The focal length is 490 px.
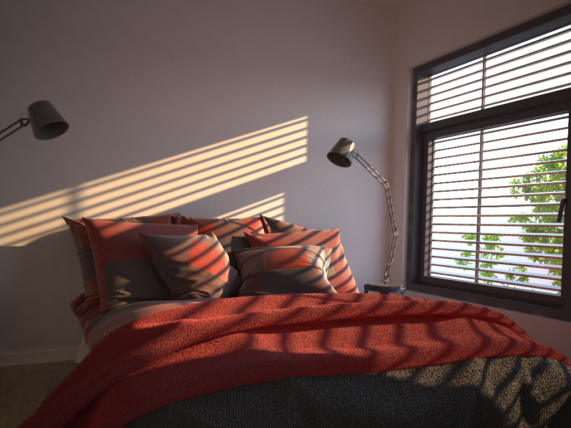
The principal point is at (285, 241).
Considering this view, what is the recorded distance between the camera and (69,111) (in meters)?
3.31

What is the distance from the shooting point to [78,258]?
337 centimetres

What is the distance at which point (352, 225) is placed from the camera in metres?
4.32

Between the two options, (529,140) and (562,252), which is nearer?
(562,252)

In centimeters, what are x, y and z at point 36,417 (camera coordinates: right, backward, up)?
(-74, -147, -53)

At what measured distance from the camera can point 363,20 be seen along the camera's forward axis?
4.29 metres

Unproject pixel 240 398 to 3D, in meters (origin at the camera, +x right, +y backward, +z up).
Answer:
(-0.14, -1.50, -0.48)

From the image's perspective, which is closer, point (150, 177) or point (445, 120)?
point (150, 177)

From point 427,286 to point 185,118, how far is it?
7.80ft

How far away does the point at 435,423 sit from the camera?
5.55 feet

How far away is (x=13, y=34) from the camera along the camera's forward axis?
3149mm

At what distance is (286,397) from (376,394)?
1.11ft

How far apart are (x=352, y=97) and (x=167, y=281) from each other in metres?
2.42

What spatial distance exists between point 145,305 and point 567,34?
3083mm

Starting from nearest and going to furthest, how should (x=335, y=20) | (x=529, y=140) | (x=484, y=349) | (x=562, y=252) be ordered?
(x=484, y=349), (x=562, y=252), (x=529, y=140), (x=335, y=20)

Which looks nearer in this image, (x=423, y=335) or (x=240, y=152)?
(x=423, y=335)

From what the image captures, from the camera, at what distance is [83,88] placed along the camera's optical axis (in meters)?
3.34

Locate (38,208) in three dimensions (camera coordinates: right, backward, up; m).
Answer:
(-1.63, -3.25, 0.22)

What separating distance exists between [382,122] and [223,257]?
85.2 inches

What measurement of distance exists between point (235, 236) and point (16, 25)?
194cm

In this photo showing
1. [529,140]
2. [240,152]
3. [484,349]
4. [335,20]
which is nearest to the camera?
[484,349]

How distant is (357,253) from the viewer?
4358 millimetres

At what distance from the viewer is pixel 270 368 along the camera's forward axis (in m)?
1.58
